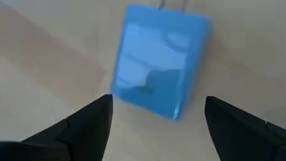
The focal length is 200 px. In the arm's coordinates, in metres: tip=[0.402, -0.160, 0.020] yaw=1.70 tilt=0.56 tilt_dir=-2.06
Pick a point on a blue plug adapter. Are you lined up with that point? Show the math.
Blue plug adapter: pixel (159, 59)
Going straight down, the gripper lands at: (158, 103)
Offset right in the picture ≈ 0.003 m
Offset up in the picture ≈ 0.025 m
Picture right, in the arm's axes = (cos(yaw), sin(yaw)) = (cos(1.70), sin(1.70)) = (-0.129, 0.992)
Picture up, in the arm's axes = (-sin(yaw), cos(yaw)) = (-0.992, -0.129)
Move = offset right × picture right + offset up × picture up = 0.003 × (-0.129, 0.992) + 0.025 × (-0.992, -0.129) = (-0.025, 0.000) m
New position = tip + move = (0.402, -0.160) + (-0.025, 0.000) = (0.377, -0.160) m
Distance to move = √((-0.025)² + 0.000²) = 0.025 m
Lined up (within 0.02 m)? 0.025 ≥ 0.02, so no
